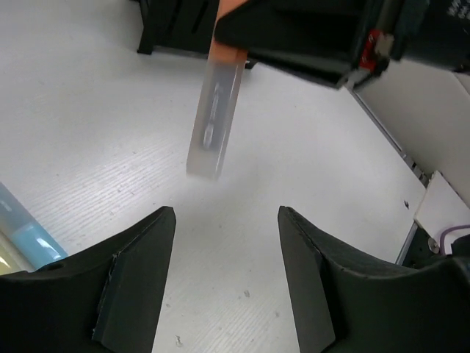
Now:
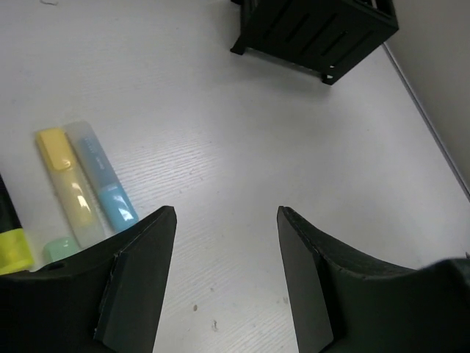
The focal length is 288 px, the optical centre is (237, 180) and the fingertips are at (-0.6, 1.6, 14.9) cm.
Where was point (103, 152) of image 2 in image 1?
[9, 192]
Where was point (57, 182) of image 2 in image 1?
out of view
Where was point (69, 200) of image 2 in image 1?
out of view
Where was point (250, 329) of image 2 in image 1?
[217, 333]
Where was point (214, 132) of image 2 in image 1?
[136, 142]
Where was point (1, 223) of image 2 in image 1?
out of view
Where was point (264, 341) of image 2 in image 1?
[234, 340]
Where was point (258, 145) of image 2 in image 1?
[189, 145]
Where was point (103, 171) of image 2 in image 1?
[13, 213]
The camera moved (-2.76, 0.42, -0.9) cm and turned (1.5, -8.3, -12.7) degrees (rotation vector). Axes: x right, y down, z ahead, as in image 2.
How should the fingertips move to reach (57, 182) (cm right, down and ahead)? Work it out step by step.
In image 1: out of view, so can't triangulate
Depth ≈ 26.1 cm
Right of the camera = (x − centre x) × depth ÷ focal length = (57 − 237) × 26.1 ÷ 288 = -16.3 cm
Down from the camera = (y − centre y) × depth ÷ focal length = (182 − 180) × 26.1 ÷ 288 = 0.2 cm
Offset = (right, down, depth) − fingertips = (-16.3, 0.2, 26.1) − (-0.6, 1.6, 14.9) = (-15.7, -1.4, 11.2) cm
Between the fingers? no
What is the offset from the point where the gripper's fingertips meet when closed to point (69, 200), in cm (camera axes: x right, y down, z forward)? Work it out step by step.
In image 1: out of view, so can't triangulate
Depth ≈ 26.3 cm
Right of the camera ≈ -15.5 cm
Down from the camera ≈ 1.8 cm
Offset = (right, down, depth) − fingertips = (-15.5, 1.8, 26.3) − (-0.6, 1.6, 14.9) = (-14.9, 0.2, 11.4) cm
Between the fingers? no
